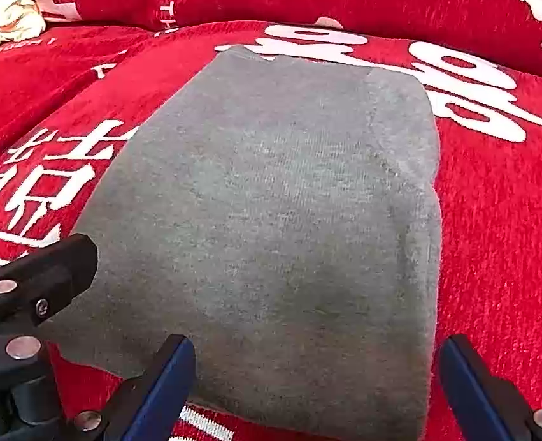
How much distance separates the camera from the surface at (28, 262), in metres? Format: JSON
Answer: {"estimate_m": 0.09}
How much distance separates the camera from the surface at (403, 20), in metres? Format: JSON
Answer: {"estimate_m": 0.44}
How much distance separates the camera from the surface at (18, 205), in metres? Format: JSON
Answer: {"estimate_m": 0.29}
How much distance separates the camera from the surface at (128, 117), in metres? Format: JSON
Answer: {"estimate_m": 0.34}
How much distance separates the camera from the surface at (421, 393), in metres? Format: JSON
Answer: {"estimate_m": 0.13}
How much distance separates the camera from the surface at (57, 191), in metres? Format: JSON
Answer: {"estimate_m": 0.29}
